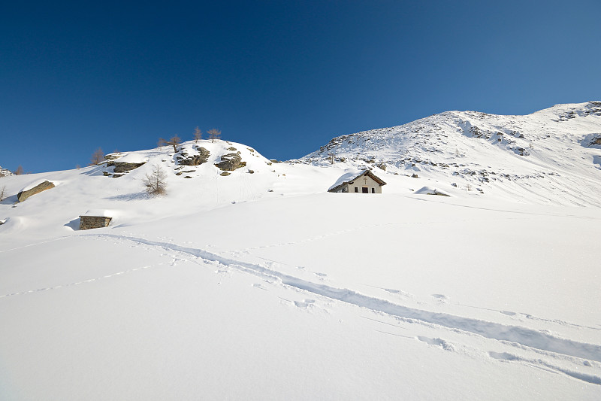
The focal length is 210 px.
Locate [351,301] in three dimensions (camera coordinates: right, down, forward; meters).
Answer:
(0.94, 1.87, 3.90)

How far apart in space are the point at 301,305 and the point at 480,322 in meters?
2.70

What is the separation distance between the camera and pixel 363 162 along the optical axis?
60375 millimetres

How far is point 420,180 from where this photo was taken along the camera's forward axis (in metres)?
43.5

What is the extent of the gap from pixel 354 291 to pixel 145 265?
6193 millimetres

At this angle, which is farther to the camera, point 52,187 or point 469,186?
point 469,186

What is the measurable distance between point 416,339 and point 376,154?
74967mm

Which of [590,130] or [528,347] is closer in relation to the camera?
[528,347]

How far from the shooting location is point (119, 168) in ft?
107

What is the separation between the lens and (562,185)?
120 feet

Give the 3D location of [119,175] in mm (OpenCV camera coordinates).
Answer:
(-27531, -3762, 31969)

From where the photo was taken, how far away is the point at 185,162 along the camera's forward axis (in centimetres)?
3575

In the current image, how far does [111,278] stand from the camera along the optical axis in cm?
548

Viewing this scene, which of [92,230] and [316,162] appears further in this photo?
[316,162]

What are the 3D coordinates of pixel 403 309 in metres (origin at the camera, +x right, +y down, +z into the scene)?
(1.71, 1.81, 3.51)

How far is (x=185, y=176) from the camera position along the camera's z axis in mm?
33156

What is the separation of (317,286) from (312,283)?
0.16 metres

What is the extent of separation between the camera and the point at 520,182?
128ft

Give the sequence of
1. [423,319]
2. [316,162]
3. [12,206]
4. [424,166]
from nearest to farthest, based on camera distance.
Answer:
[423,319], [12,206], [424,166], [316,162]

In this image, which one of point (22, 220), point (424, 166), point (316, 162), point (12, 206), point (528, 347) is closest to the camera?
point (528, 347)

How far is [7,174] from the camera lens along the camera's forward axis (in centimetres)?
6347

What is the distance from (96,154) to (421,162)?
7730cm

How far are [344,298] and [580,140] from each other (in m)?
91.6
